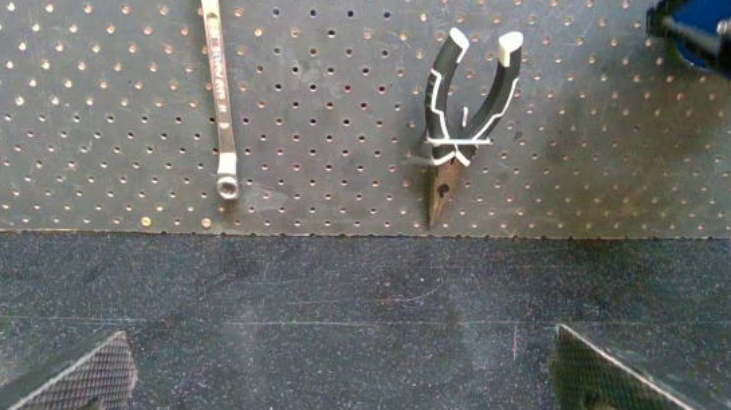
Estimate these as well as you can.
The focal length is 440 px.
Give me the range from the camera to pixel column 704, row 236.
Seen from the camera, pixel column 704, row 236 lies at a depth of 41.5 cm.
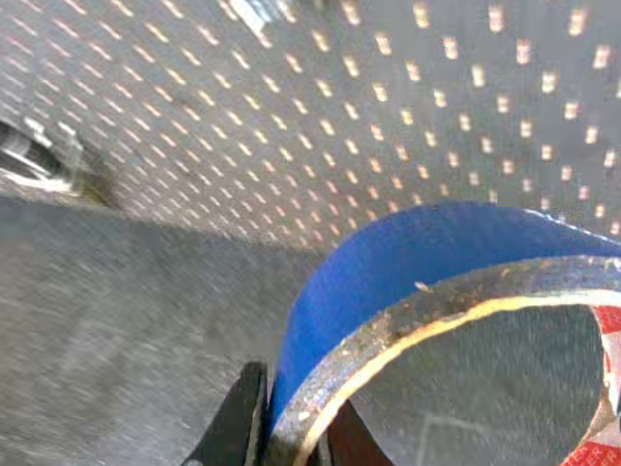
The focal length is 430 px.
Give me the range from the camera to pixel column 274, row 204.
Seen from the camera, pixel column 274, row 204 lies at a depth of 29.9 cm.
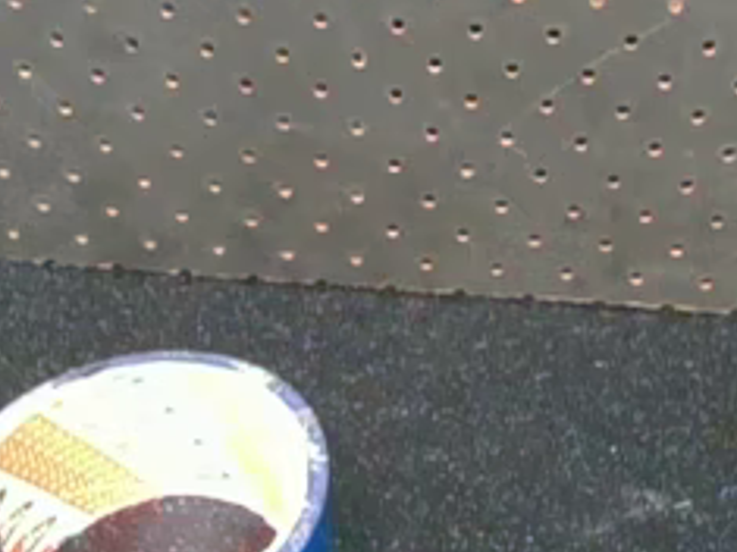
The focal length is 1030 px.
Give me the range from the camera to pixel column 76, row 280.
Seen from the camera, pixel column 76, row 280 lies at a depth of 39.7 cm.
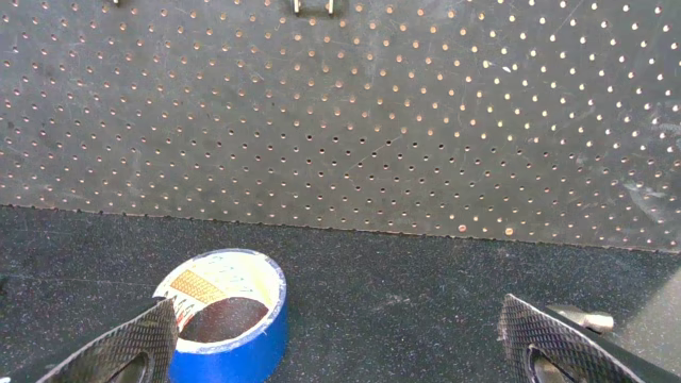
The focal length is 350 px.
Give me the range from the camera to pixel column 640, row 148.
Seen from the camera, pixel column 640, row 148 lies at a depth of 33.4 cm.
